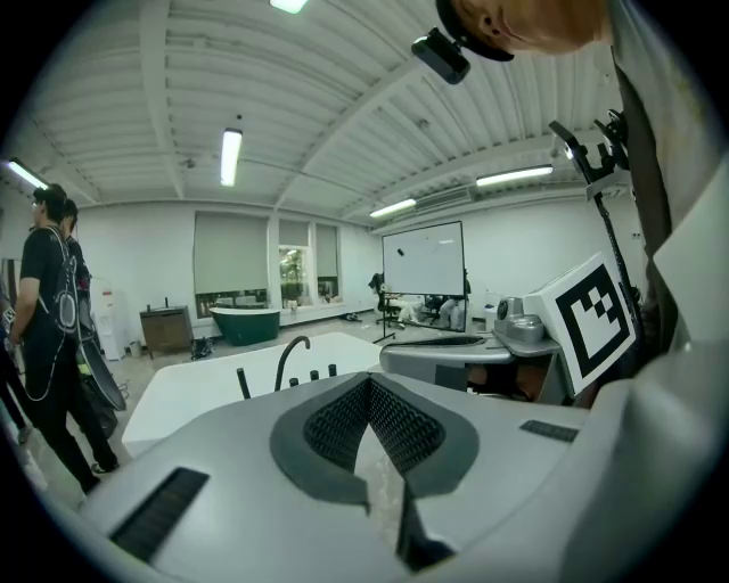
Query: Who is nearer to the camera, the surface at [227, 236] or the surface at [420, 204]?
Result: the surface at [227, 236]
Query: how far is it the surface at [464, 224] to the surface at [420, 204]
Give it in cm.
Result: approximately 124 centimetres
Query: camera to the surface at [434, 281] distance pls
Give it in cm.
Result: approximately 214 centimetres
